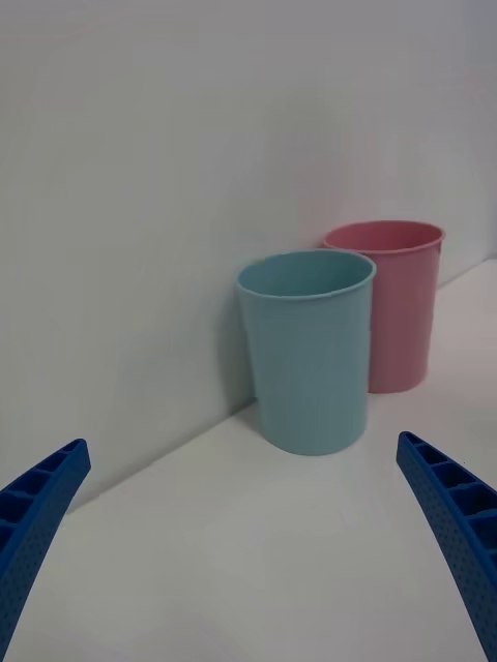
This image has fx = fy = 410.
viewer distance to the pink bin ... 55 centimetres.
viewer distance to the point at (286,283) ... 56 centimetres.
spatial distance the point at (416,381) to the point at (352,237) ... 24 centimetres.
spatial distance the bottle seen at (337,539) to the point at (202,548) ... Not in this picture.
